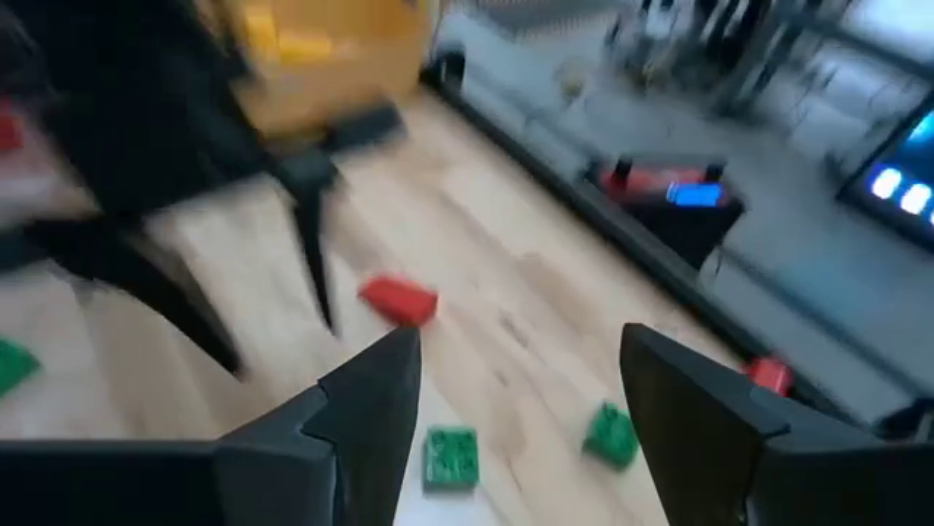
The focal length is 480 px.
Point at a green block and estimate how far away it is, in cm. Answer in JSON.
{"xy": [453, 455], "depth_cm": 29.2}
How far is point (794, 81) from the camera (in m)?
3.019
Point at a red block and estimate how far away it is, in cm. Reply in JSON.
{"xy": [397, 297], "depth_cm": 36.8}
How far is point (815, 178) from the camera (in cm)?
243.9
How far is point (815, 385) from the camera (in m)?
0.377
